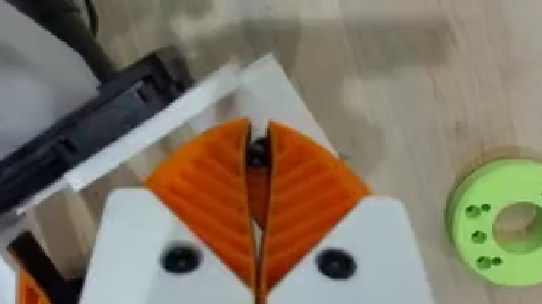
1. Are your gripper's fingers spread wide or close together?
Close together
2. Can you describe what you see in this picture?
Orange ribbed gripper fingers on white mounts are above a light wood-look surface, with a bright green ring-shaped part on the right and a long black object beside a white strip on the left.
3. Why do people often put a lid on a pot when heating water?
A lid keeps heat in, so the water boils sooner.
4. Quick one: depth of the point seen at 83,136 in cm?
~17.2 cm.
